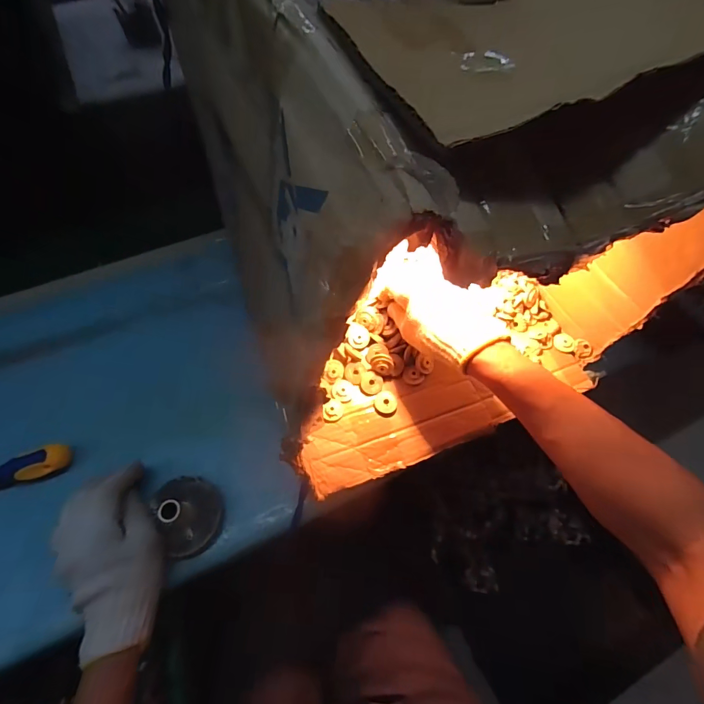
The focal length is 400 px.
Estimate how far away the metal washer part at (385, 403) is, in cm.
48.3
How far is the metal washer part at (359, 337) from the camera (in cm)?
50.7
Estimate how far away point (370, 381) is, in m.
0.487
